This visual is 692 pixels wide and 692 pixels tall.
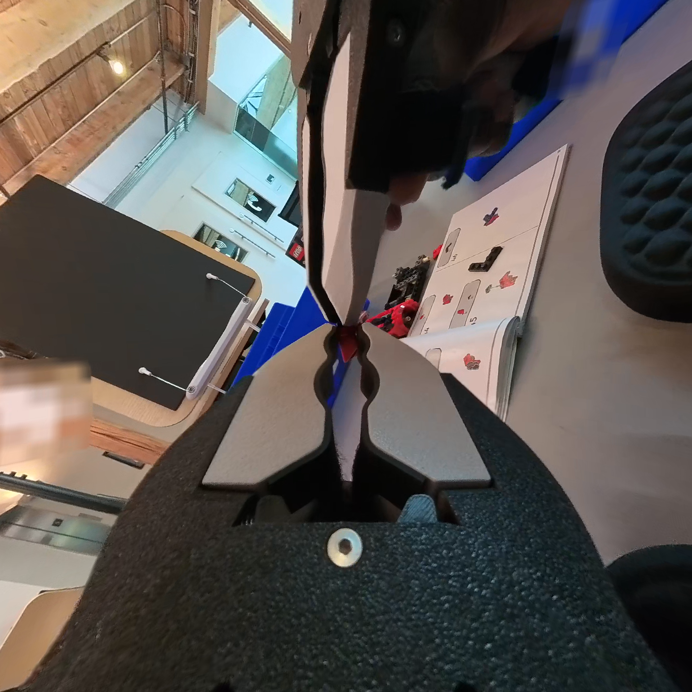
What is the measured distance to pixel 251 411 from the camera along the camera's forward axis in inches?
3.21

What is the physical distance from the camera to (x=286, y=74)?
16.080ft

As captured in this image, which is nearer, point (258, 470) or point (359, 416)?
point (258, 470)

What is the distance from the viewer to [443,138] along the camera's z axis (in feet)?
0.311

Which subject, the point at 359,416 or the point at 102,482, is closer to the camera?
the point at 359,416

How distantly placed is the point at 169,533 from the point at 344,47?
5.29 inches

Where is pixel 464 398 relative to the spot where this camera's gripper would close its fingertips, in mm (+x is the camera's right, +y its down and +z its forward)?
(35, 24, -59)

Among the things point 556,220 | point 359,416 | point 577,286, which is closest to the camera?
point 577,286

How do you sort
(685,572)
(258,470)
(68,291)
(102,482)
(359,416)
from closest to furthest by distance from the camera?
1. (258,470)
2. (685,572)
3. (359,416)
4. (68,291)
5. (102,482)

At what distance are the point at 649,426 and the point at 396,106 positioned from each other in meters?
0.158

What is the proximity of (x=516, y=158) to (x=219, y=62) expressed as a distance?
248.71 inches

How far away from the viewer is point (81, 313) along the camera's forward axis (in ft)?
1.624

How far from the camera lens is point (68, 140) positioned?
3447 millimetres

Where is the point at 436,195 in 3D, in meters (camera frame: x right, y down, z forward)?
(0.143, -0.237, 0.458)

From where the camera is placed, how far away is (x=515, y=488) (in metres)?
0.062

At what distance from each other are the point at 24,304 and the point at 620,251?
747 mm

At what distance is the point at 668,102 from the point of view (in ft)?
0.558

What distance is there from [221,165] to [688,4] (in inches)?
236.41

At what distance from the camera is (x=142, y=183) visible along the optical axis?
4.294 m

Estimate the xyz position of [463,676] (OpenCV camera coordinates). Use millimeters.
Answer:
(15, 43, 37)

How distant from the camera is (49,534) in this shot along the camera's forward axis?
4.198 m

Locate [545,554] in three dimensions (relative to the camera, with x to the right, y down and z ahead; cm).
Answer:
(3.6, 3.7, 5.2)

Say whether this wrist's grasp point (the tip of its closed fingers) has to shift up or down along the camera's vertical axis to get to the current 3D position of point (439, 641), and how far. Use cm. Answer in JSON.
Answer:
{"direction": "down", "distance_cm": 5.0}

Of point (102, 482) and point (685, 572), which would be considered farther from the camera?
point (102, 482)

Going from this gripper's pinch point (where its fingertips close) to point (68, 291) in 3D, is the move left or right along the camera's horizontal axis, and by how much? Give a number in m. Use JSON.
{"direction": "left", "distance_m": 0.476}

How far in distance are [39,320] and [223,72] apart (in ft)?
19.756

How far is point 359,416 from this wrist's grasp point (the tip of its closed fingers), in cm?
19.5
